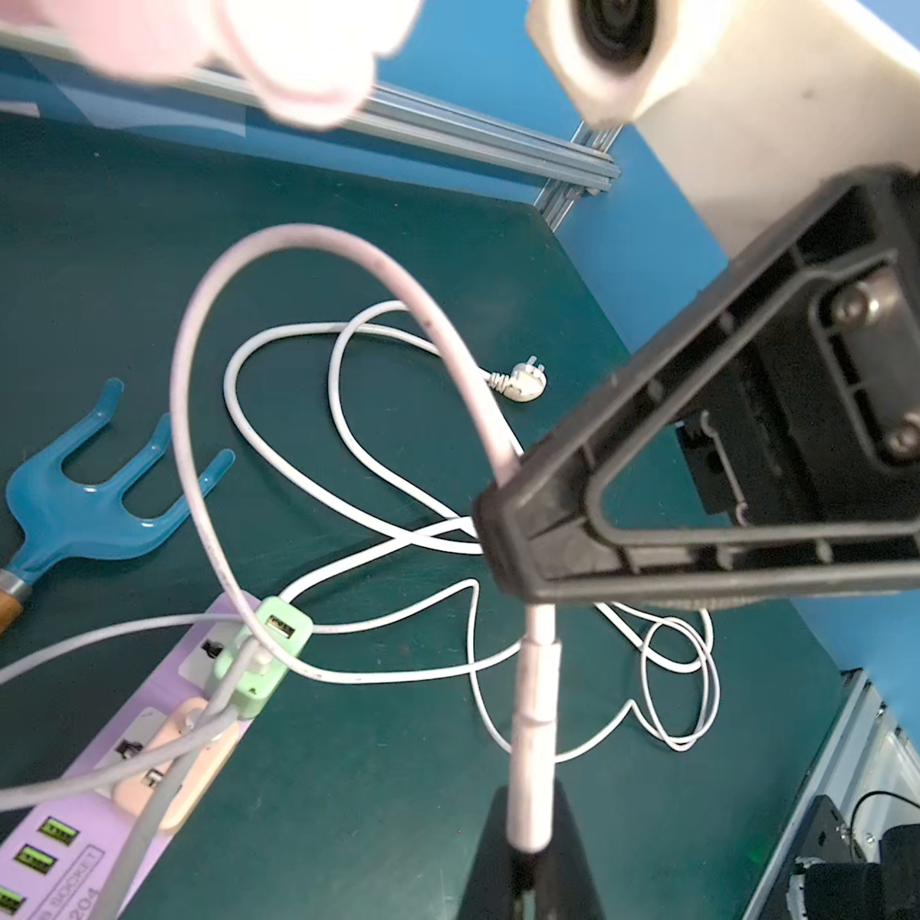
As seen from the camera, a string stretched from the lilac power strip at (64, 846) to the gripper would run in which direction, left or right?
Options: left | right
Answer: right
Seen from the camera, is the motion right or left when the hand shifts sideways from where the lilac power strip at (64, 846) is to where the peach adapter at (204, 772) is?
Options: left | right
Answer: right
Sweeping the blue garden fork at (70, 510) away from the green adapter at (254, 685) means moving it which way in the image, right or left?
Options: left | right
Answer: left
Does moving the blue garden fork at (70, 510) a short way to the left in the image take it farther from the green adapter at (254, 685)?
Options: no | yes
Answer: yes
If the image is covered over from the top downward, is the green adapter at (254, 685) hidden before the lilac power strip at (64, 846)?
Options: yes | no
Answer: yes
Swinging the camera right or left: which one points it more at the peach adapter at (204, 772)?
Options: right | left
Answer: left
